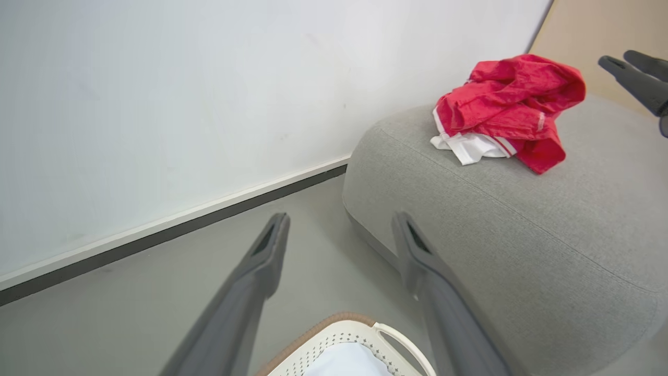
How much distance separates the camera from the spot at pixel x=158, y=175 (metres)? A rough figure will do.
0.53 metres
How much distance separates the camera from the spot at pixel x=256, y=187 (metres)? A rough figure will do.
0.71 metres
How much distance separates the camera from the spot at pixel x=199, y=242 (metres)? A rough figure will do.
0.63 metres
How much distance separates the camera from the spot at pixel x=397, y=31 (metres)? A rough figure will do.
0.70 metres
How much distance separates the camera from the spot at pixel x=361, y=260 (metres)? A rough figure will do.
0.66 metres
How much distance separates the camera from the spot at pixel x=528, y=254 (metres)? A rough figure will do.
0.35 metres
